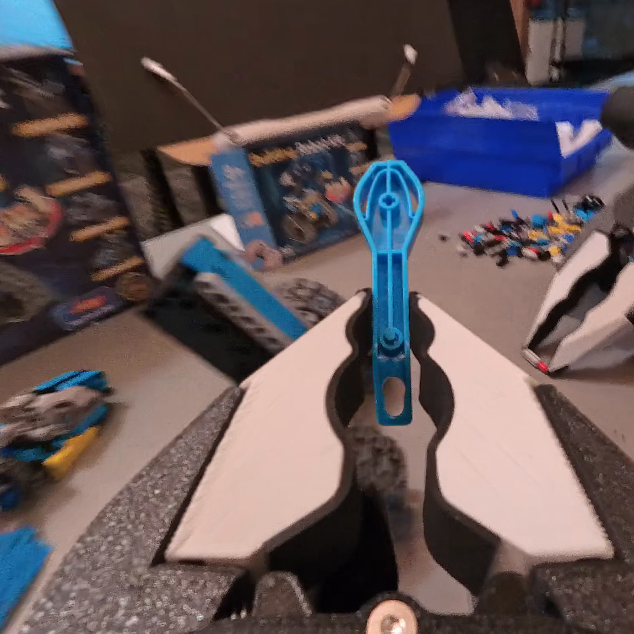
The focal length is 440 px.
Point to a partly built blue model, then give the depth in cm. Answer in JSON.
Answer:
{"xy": [30, 437], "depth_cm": 30.2}

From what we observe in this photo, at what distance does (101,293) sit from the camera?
1.600 ft

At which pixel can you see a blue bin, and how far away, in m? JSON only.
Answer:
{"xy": [498, 146], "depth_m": 0.583}

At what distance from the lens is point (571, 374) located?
0.29 meters

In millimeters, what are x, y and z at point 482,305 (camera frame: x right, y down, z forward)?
(156, -10, 387)

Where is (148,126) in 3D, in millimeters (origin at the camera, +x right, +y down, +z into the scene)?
(-151, -180, 477)

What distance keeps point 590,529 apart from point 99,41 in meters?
0.54

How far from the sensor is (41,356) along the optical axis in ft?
1.50

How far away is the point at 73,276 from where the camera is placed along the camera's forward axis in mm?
466

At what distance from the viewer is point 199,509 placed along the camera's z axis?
0.07m

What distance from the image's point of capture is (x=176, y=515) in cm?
7.2

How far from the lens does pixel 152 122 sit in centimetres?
47.8

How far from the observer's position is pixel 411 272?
467mm
